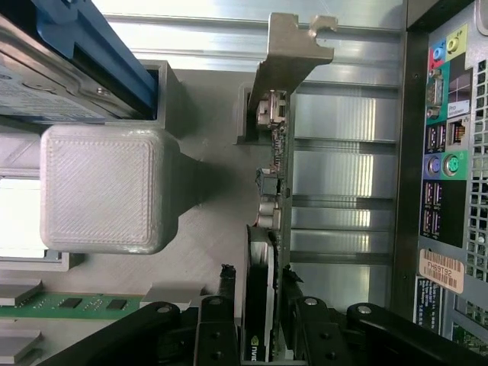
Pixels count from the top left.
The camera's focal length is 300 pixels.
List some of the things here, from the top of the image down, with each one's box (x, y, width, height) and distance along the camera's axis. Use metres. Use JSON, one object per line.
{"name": "green circuit board", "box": [0, 292, 143, 27], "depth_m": 0.187}
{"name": "green circuit board", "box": [453, 323, 35, 35], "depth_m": 0.188}

